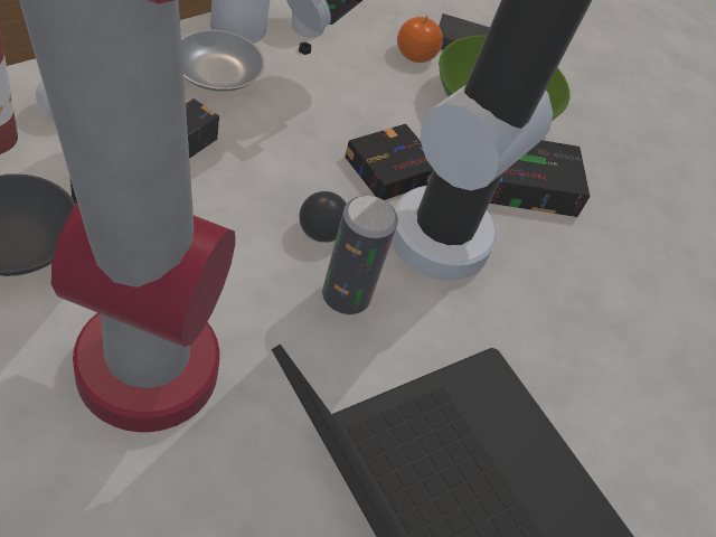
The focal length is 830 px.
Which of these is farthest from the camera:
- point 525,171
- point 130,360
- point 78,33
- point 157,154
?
point 525,171

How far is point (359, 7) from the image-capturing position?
1222 millimetres

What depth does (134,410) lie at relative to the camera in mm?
719

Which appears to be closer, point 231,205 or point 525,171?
point 231,205

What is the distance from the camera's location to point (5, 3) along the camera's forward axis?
129.2cm

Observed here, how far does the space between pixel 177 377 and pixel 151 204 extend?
0.877 feet

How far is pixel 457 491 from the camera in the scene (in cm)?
75.5

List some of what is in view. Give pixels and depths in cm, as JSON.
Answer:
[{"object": "box", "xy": [389, 161], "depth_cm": 98.5}, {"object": "ball", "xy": [321, 216], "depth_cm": 88.3}, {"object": "bowl", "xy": [6, 224], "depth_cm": 85.2}, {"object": "can", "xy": [359, 254], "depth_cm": 78.9}]

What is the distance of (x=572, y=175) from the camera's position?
3.340 feet

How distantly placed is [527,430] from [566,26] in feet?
1.25

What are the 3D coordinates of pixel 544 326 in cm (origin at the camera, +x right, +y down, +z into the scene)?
(20.5, 6.3, 91.3)

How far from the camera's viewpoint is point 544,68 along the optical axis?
0.73 meters

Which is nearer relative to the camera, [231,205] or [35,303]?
[35,303]

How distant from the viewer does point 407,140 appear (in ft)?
3.33

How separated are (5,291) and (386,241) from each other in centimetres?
37.8

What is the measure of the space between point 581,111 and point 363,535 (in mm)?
706

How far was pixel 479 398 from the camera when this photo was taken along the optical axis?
823 mm

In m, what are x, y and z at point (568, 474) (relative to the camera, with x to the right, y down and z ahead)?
(0.200, 0.196, 0.790)
